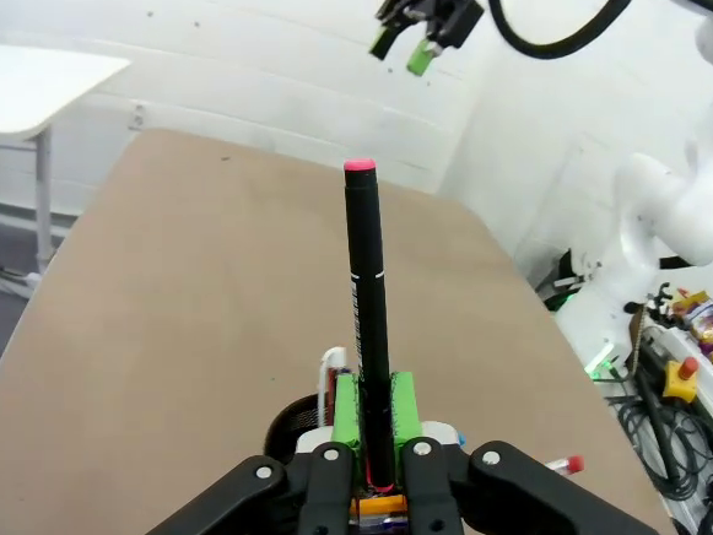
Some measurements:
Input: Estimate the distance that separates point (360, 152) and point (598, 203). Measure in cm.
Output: 123.3 centimetres
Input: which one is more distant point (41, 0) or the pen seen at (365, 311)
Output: point (41, 0)
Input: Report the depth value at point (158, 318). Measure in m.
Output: 0.332 metres
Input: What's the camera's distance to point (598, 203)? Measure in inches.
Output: 78.4 inches
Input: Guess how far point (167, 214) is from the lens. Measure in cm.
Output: 45.4 centimetres
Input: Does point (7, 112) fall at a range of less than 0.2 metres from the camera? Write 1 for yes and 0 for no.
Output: 0
